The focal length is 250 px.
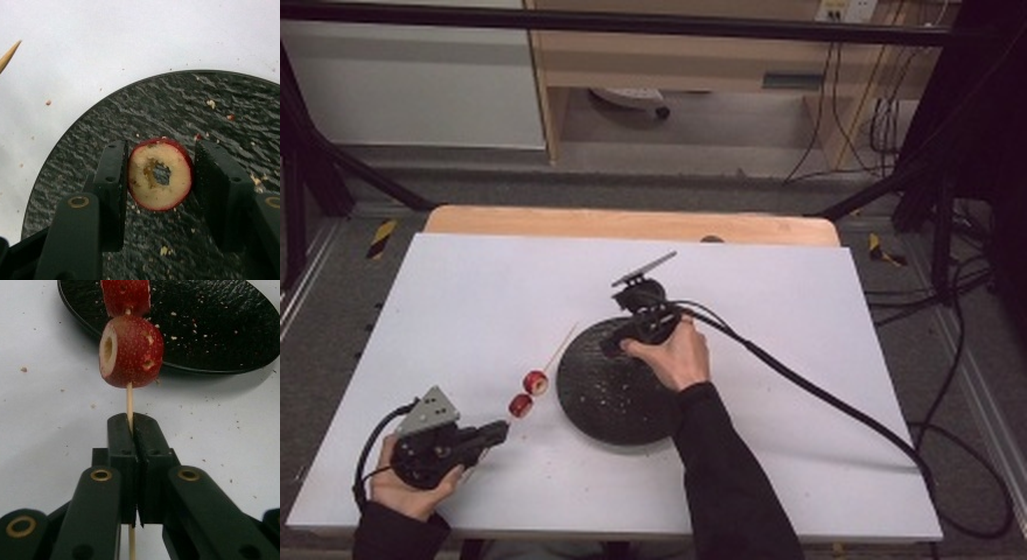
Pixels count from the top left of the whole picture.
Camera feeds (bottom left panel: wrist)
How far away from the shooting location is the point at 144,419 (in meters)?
0.10

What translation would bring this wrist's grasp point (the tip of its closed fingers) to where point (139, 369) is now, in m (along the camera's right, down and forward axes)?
(0.006, -0.025, -0.020)

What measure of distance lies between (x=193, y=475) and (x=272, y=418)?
153mm

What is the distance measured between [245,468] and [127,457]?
114 millimetres

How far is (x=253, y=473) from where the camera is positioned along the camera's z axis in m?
0.17

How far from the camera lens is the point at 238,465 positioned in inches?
6.61

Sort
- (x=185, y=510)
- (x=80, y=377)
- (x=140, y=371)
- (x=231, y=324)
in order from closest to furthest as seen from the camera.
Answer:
(x=185, y=510), (x=140, y=371), (x=80, y=377), (x=231, y=324)

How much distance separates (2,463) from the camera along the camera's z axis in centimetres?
12.5

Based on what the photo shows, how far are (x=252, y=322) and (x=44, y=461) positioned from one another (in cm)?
22.8

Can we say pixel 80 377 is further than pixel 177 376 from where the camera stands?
No

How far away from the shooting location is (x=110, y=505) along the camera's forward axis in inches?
2.35

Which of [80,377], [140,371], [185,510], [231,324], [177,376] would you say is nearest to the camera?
[185,510]

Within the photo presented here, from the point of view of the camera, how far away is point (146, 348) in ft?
0.30

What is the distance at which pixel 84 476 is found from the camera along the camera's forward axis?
2.77 inches

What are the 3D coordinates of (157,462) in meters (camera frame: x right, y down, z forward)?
(0.005, 0.013, 0.078)

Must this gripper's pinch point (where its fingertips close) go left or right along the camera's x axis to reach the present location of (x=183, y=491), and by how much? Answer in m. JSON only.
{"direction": "right", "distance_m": 0.017}

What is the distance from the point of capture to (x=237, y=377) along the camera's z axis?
0.22m

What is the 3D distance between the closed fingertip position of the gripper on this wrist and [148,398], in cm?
7.3

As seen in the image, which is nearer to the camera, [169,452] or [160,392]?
[169,452]

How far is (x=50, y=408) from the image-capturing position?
0.503 feet

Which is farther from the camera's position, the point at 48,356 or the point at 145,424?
the point at 48,356

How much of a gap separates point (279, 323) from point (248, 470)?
15.6cm

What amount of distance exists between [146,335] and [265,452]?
131mm

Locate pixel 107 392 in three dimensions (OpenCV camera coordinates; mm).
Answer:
(-23, -19, 175)

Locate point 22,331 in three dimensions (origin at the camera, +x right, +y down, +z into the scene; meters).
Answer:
(-0.092, -0.070, 0.188)

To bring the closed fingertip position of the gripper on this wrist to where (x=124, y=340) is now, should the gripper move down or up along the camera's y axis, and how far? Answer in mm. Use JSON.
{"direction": "up", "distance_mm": 35}
